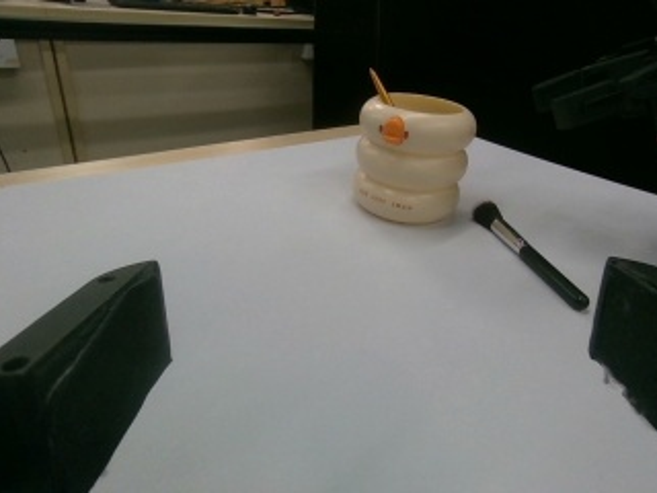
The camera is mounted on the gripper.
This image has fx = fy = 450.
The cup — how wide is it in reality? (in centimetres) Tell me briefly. roughly 9.9 cm
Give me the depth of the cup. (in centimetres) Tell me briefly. About 35.6 cm.
